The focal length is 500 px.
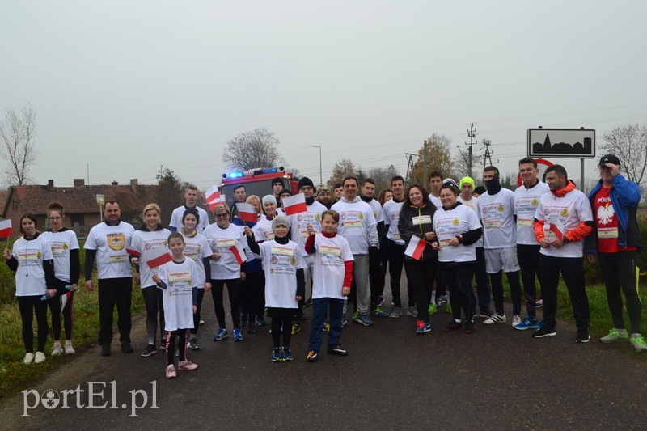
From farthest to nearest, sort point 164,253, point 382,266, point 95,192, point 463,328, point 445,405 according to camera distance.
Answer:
point 95,192 → point 382,266 → point 463,328 → point 164,253 → point 445,405

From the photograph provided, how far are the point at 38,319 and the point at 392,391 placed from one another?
15.4 ft

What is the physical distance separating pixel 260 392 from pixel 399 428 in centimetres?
154

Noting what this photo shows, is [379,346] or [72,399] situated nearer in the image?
[72,399]

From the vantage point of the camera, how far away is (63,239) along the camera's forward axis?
264 inches

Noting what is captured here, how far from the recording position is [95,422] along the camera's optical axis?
4359mm

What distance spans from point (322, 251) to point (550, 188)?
2.94 meters

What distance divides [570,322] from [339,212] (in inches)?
139

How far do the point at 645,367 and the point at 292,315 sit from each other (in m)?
3.75

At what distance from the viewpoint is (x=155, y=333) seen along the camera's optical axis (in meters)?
6.59

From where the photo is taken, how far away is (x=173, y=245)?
5781 mm

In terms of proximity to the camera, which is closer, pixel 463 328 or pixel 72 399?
pixel 72 399

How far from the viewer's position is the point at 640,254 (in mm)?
8797

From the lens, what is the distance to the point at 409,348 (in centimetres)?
605

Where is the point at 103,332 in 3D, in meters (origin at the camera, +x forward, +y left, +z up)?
(6.67, 2.95, -1.57)

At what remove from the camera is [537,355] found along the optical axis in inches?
217

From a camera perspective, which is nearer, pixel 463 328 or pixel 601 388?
pixel 601 388

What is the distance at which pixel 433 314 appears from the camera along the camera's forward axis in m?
7.87

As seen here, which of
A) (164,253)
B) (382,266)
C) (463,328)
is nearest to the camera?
(164,253)

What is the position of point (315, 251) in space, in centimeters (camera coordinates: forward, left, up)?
(620, 10, -44)

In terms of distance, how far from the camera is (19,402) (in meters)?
5.06

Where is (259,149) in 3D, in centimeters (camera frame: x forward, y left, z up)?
(7294, 944, 973)

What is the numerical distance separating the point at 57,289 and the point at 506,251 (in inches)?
241
